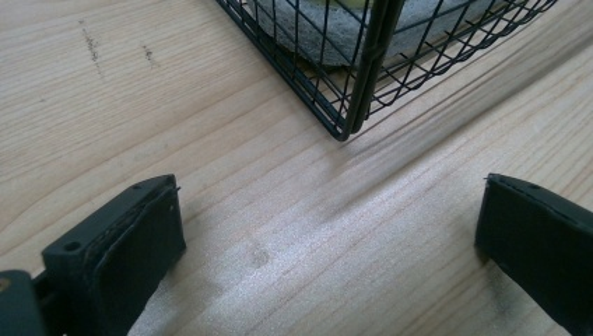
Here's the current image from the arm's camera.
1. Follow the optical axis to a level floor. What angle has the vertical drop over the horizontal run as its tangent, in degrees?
63
